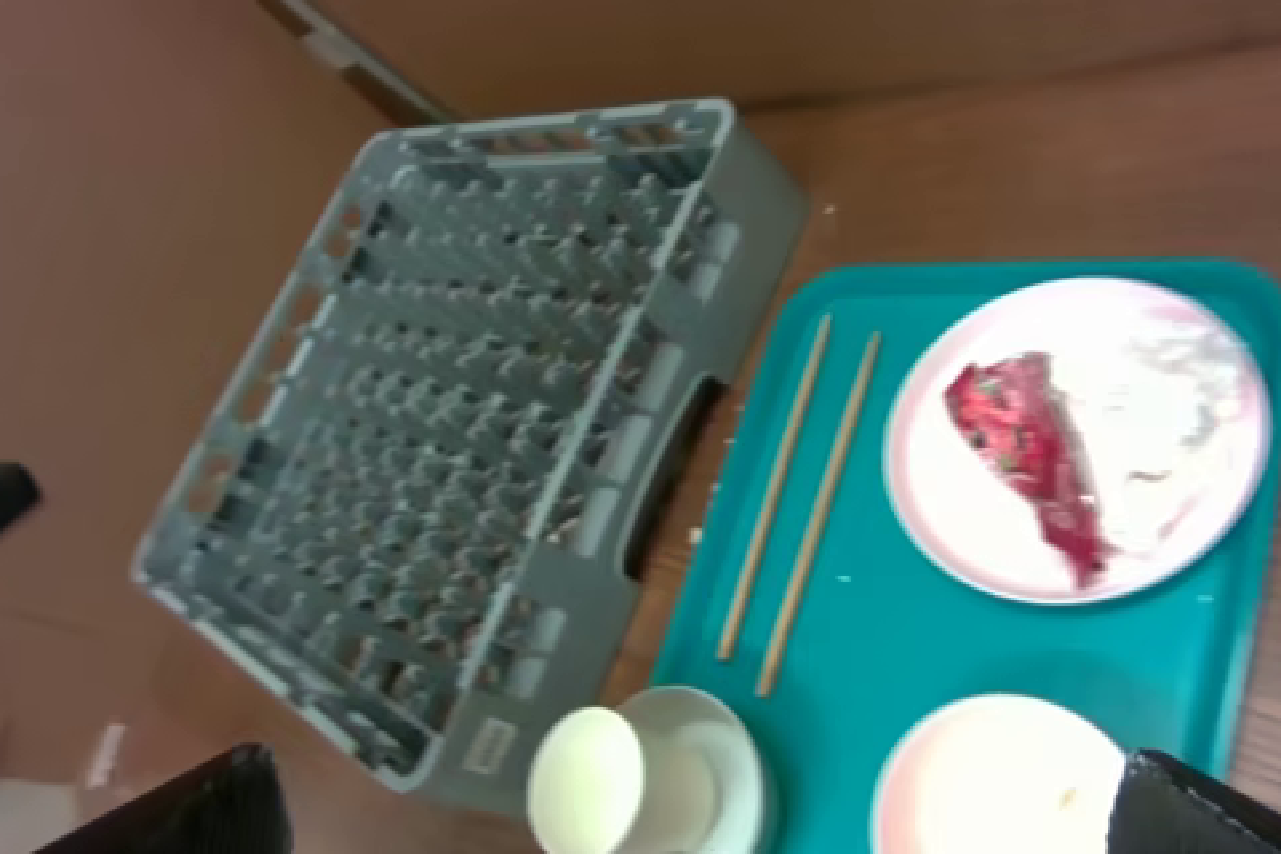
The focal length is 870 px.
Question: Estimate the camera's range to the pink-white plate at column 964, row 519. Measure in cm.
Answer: Around 47.4 cm.

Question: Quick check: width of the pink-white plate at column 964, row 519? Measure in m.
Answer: 0.185 m

